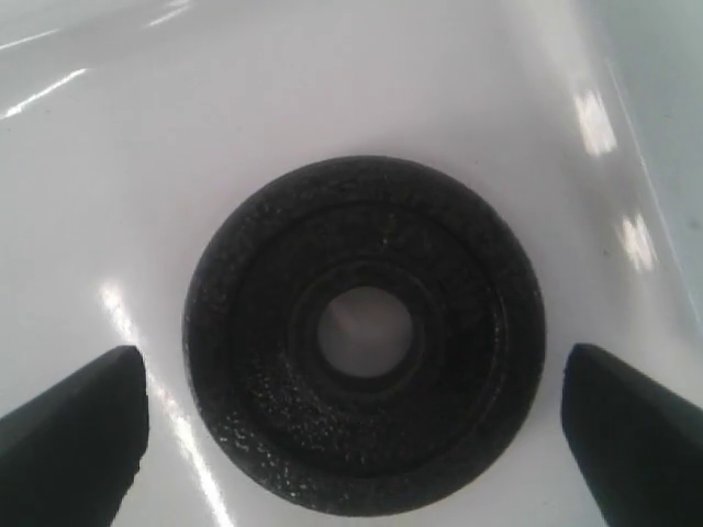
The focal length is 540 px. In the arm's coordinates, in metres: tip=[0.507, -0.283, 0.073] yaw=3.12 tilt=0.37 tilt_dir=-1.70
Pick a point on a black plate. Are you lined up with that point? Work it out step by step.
Black plate: at (365, 335)
Spot straight below the gripper: (351, 355)
Gap right in the picture ≈ 0.004 m
Gap up in the picture ≈ 0.006 m
Picture right, in the arm's axes = (cos(yaw), sin(yaw)) = (cos(3.12), sin(3.12)) = (-1.000, 0.022)
Picture up, in the arm's axes = (-sin(yaw), cos(yaw)) = (-0.022, -1.000)
Move = gap right · picture right + gap up · picture up = 0.004 · (-1.000, 0.022) + 0.006 · (-0.022, -1.000) = (-0.004, -0.006) m
New position = tip + move = (0.507, -0.283) + (-0.004, -0.006) = (0.503, -0.289) m
Length of the move = √((-0.004)² + (-0.006)²) = 0.007 m
Lined up (within 0.02 m)? 0.007 < 0.02, so yes
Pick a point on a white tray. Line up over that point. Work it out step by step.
White tray: at (220, 132)
Spot straight below the gripper: (351, 355)
Gap right in the picture ≈ -0.038 m
Gap up in the picture ≈ 0.064 m
Picture right, in the arm's axes = (cos(yaw), sin(yaw)) = (cos(3.12), sin(3.12)) = (-1.000, 0.022)
Picture up, in the arm's axes = (-sin(yaw), cos(yaw)) = (-0.022, -1.000)
Move = gap right · picture right + gap up · picture up = -0.038 · (-1.000, 0.022) + 0.064 · (-0.022, -1.000) = (0.037, -0.065) m
New position = tip + move = (0.507, -0.283) + (0.037, -0.065) = (0.544, -0.348) m
Length of the move = √(0.037² + (-0.065)²) = 0.075 m
Lined up before moving (within 0.02 m)? 0.075 ≥ 0.02, so no
